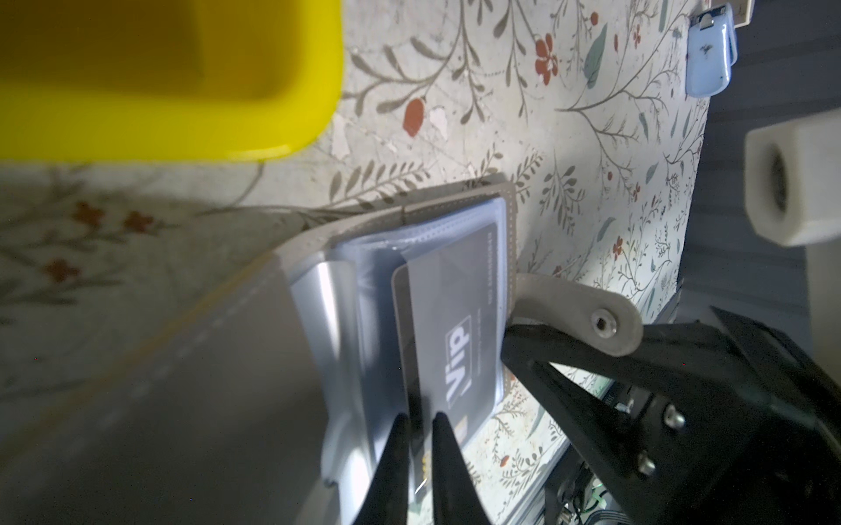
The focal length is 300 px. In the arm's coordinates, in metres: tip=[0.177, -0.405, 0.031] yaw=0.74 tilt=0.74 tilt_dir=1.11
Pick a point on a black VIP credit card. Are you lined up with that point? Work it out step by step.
Black VIP credit card: at (454, 318)
Going straight down, the gripper lands at: (387, 405)
Offset right in the picture ≈ 0.019 m
Offset up in the picture ≈ 0.030 m
Picture right, in the arm's axes = (cos(yaw), sin(yaw)) = (cos(0.74), sin(0.74)) = (0.738, 0.674)
Picture up, in the arm's axes = (-sin(yaw), cos(yaw)) = (-0.674, 0.738)
Move = offset right × picture right + offset up × picture up = 0.019 × (0.738, 0.674) + 0.030 × (-0.674, 0.738) = (-0.006, 0.035) m
Target = tip + move = (0.177, -0.405) + (-0.006, 0.035) = (0.171, -0.370) m
Distance to move = √((-0.006)² + 0.035²) = 0.036 m
Lined up (within 0.02 m)? 0.036 ≥ 0.02, so no
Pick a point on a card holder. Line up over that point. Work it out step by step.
Card holder: at (454, 202)
Going straight down, the gripper lands at: (387, 405)
Offset right in the picture ≈ 0.028 m
Offset up in the picture ≈ 0.066 m
Picture right, in the arm's axes = (cos(yaw), sin(yaw)) = (cos(0.74), sin(0.74)) = (0.738, 0.674)
Picture up, in the arm's axes = (-sin(yaw), cos(yaw)) = (-0.674, 0.738)
Move = offset right × picture right + offset up × picture up = 0.028 × (0.738, 0.674) + 0.066 × (-0.674, 0.738) = (-0.024, 0.068) m
Target = tip + move = (0.177, -0.405) + (-0.024, 0.068) = (0.153, -0.337) m
Distance to move = √((-0.024)² + 0.068²) = 0.072 m
Lined up before moving (within 0.02 m)? 0.072 ≥ 0.02, so no
